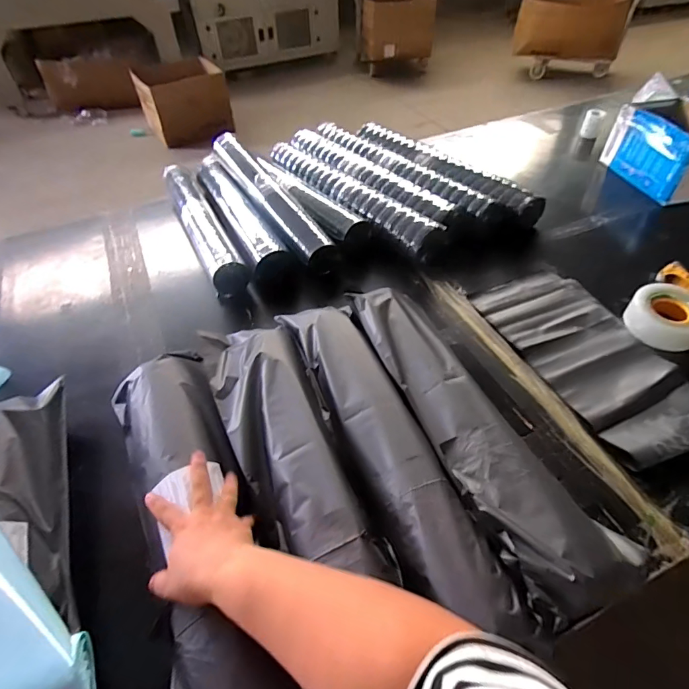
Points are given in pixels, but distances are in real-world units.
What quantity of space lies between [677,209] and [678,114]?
0.25m

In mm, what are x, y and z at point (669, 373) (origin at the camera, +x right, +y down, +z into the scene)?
(532, 48, 700)

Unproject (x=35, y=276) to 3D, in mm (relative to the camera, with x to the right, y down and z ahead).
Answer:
(-673, -148, 931)

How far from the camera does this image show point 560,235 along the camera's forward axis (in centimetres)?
101.4

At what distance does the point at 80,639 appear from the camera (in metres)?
0.36

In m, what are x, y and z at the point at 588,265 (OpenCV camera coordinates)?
(0.553, -0.179, 0.968)

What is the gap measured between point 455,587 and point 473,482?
0.12 meters

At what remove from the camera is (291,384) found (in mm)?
596

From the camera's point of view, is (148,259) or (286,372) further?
(148,259)

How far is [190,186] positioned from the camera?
1.04 meters

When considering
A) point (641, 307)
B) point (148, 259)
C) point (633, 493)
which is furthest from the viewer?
point (148, 259)

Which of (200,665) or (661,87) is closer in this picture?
(200,665)

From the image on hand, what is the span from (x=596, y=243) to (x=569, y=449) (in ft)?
2.12

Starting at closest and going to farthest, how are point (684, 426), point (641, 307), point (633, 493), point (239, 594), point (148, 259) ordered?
point (239, 594) < point (633, 493) < point (684, 426) < point (641, 307) < point (148, 259)

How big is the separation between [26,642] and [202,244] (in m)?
0.70

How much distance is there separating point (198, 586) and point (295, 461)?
0.17m

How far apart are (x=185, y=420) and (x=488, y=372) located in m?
0.49

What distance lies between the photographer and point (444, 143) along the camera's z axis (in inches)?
54.57

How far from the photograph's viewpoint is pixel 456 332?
78.8cm

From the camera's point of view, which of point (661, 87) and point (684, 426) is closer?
point (684, 426)

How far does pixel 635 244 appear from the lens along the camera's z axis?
115.3 centimetres

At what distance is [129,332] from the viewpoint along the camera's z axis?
0.81m

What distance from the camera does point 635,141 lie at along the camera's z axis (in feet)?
3.72
